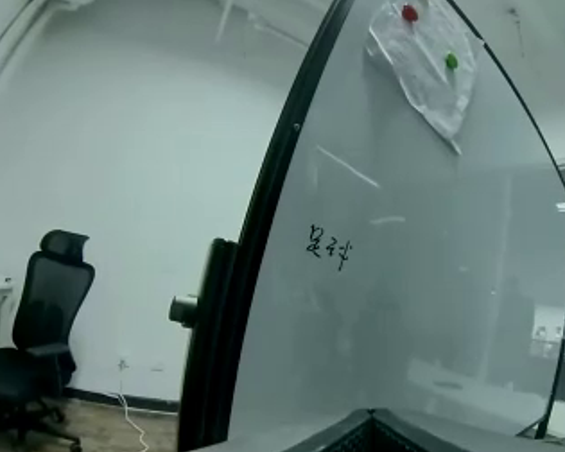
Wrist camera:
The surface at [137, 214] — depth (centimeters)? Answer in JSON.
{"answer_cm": 195}

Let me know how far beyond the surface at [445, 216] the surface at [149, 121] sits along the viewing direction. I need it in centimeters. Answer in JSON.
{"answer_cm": 171}

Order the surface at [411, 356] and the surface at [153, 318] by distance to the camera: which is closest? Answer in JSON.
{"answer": "surface at [411, 356]"}

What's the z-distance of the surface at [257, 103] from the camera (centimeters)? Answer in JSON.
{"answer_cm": 237}

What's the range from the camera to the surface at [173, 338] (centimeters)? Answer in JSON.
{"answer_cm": 195}

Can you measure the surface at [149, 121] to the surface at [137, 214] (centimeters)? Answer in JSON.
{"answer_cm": 68}

